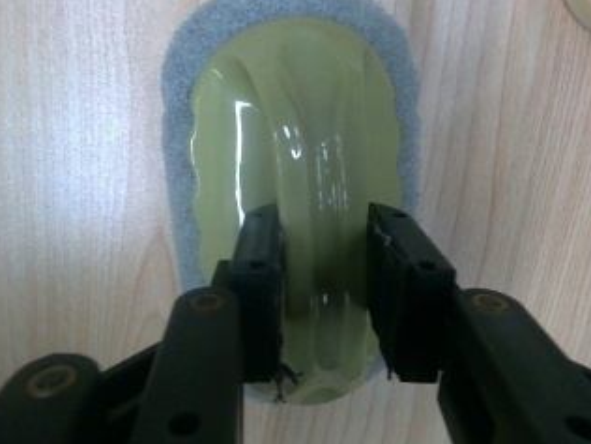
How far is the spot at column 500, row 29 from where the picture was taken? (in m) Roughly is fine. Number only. 0.14
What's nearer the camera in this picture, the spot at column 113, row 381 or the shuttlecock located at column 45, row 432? Not visible
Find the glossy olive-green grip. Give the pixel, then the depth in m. column 300, row 137, 0.09 metres
